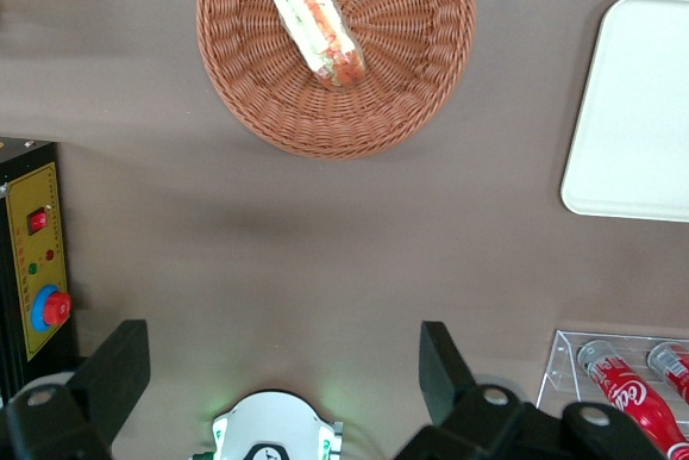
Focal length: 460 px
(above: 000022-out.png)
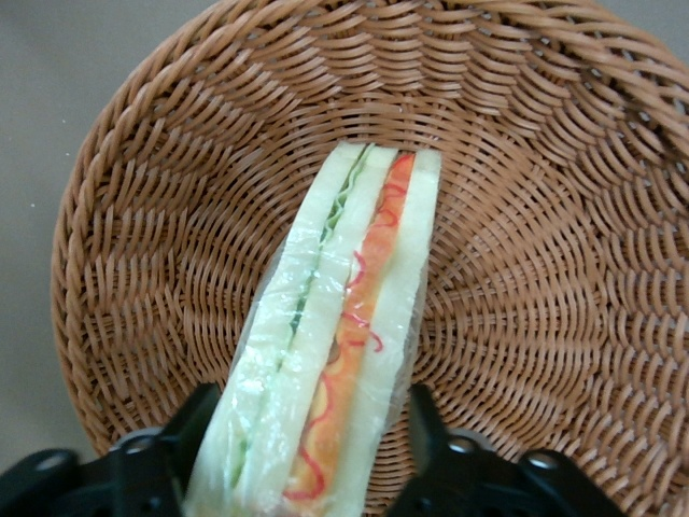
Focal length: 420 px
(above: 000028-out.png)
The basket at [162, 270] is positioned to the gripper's left.
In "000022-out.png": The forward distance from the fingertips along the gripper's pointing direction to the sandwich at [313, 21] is 31 centimetres.
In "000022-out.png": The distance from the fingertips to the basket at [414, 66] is 44 centimetres.
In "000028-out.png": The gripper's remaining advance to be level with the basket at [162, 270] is 6 centimetres.
